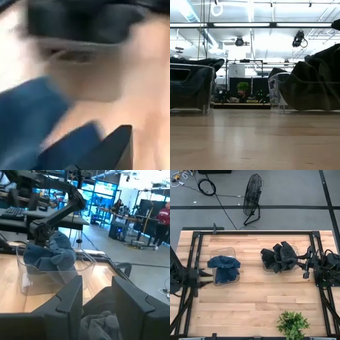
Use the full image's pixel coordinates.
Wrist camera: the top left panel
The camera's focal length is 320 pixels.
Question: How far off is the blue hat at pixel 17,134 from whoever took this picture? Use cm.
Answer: 25.5

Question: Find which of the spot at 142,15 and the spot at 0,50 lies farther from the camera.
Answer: spot at 0,50

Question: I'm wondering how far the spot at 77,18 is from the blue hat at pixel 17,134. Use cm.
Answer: 28.1

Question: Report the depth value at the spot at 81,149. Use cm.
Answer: 27.2

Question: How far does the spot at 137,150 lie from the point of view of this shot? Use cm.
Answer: 42.0

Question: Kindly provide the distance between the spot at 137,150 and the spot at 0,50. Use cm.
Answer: 34.9

